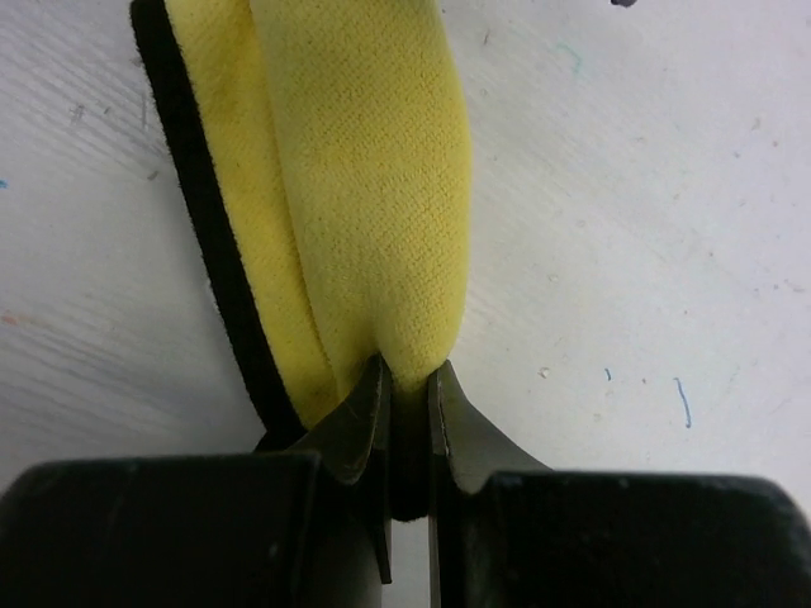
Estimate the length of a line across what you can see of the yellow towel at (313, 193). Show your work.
True span ≈ 6.8 cm
Endpoints: (227, 219), (469, 149)
Span in the image = √((469 − 227)² + (219 − 149)²) = 252 px
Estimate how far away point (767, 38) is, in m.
0.230
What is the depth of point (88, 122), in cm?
13.5
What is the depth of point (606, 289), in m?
0.199
